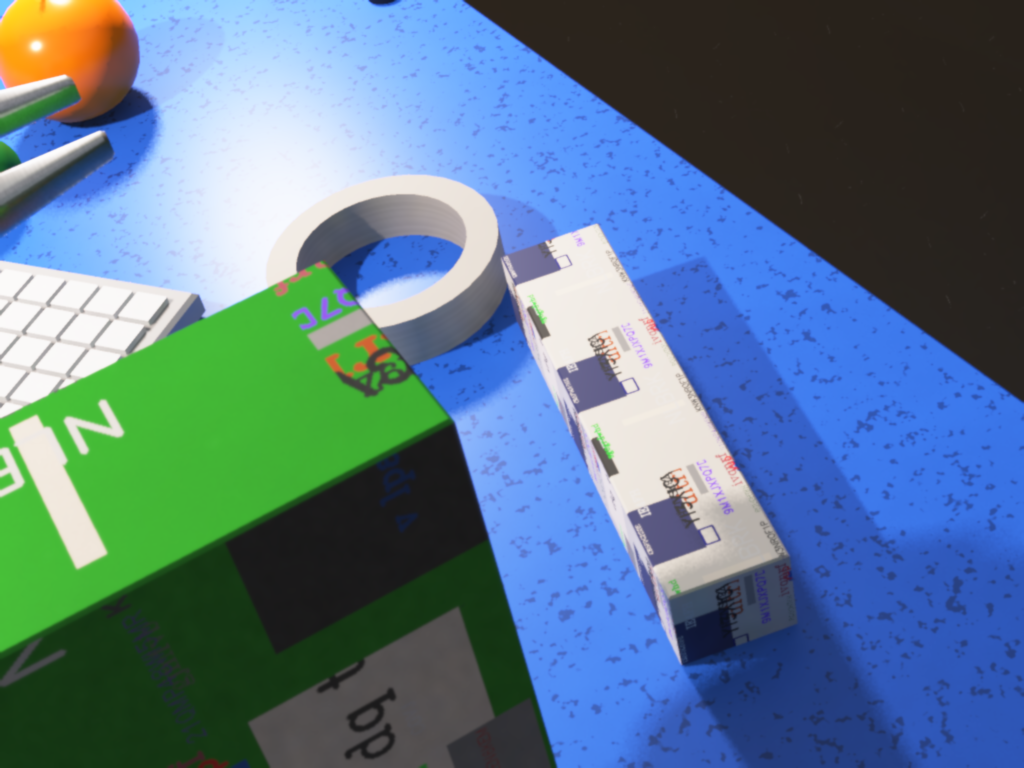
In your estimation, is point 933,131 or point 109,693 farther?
point 933,131

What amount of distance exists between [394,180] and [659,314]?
0.145 metres

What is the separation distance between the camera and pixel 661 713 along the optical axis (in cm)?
58.1

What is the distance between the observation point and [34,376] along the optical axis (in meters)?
0.744

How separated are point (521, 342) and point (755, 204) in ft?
3.942

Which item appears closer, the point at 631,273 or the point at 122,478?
the point at 122,478

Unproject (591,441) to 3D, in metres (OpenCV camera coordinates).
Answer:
(0.029, 0.021, 0.626)

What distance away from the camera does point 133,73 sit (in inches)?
35.45

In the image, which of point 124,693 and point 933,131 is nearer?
point 124,693

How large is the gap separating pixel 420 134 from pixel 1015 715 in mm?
426

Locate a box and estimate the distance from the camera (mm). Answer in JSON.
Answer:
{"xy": [651, 448], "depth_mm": 617}

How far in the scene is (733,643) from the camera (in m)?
0.592

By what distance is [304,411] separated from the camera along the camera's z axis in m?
0.329

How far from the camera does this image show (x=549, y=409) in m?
0.695

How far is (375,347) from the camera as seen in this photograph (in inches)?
13.31

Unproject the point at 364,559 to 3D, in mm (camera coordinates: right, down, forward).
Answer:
(-28, 33, 329)

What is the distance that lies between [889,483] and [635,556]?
100mm

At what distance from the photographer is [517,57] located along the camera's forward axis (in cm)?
88.3
